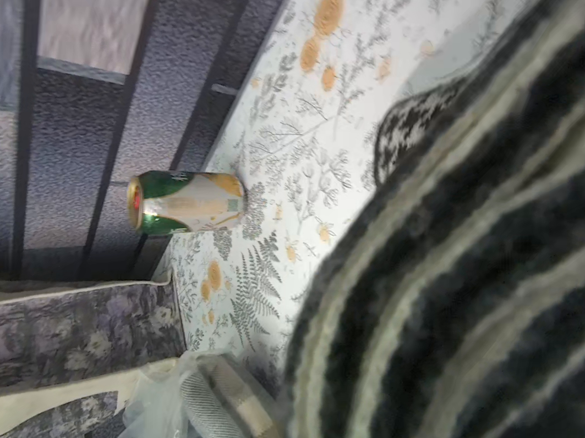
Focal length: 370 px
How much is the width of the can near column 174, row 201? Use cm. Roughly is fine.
6 cm
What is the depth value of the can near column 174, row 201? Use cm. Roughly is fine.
39 cm
